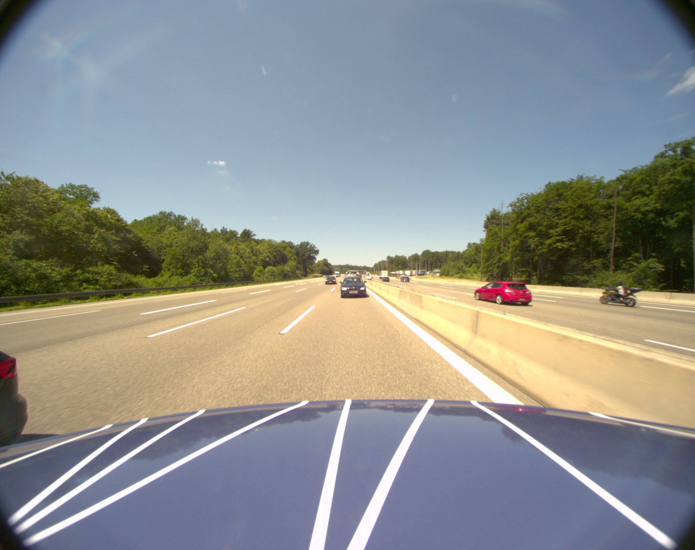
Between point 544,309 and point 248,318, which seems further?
point 544,309

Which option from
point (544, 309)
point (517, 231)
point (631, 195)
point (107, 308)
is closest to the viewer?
point (544, 309)

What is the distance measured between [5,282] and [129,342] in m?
22.0

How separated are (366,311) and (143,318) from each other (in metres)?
9.61

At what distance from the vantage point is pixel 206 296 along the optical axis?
22080 millimetres

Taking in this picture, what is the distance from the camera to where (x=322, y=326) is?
7.94 metres

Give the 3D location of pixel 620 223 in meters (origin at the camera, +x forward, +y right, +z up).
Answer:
(46.85, 52.15, 10.49)

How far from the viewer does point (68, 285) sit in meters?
21.6

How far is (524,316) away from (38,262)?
35437mm

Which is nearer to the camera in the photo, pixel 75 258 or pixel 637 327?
pixel 637 327

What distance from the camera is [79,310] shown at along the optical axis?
13796mm

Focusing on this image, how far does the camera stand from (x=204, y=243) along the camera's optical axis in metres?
45.1

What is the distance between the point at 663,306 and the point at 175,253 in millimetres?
54314

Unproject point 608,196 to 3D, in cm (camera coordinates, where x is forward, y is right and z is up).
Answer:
(5207, 5536, 1736)

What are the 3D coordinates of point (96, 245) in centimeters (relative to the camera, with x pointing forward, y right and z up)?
(2489, -2569, 323)

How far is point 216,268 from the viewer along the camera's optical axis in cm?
4691

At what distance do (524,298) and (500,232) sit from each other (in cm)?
7652

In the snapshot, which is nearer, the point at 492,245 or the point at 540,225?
the point at 540,225

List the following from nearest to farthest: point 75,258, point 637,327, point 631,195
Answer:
1. point 637,327
2. point 75,258
3. point 631,195

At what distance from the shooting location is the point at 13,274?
59.3 feet

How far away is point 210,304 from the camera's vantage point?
1522 cm

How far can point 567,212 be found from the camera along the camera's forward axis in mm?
54368

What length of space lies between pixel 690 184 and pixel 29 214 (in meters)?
73.7
